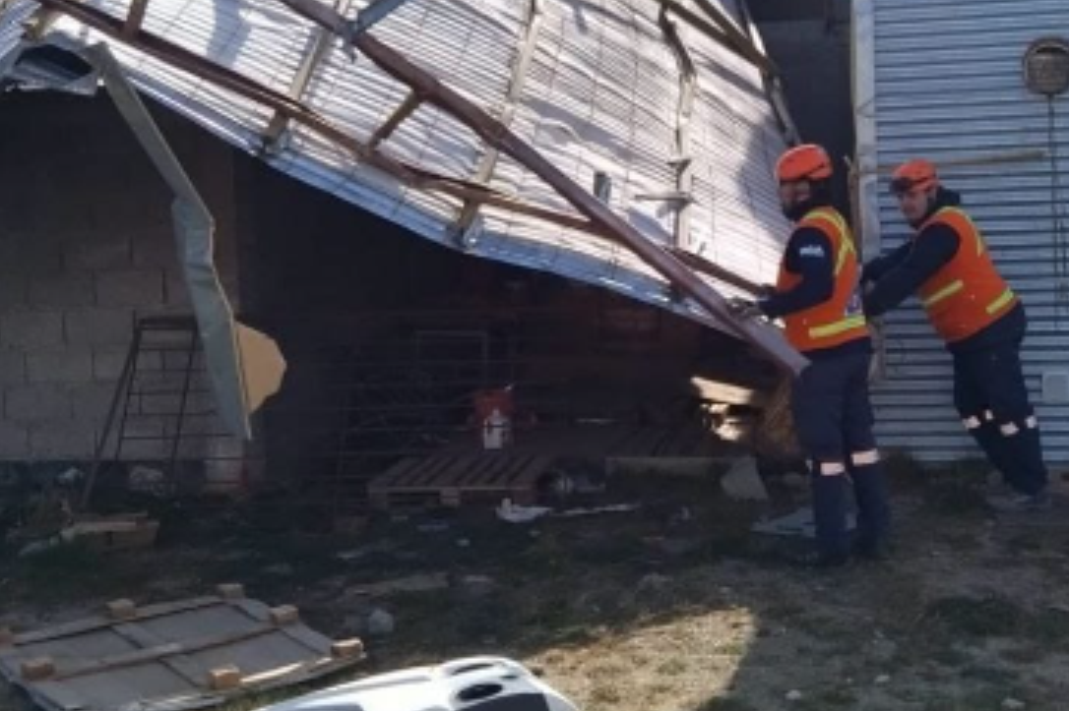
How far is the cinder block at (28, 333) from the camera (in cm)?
971.1
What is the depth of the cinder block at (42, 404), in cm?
973.4
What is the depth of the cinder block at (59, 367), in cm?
968.8
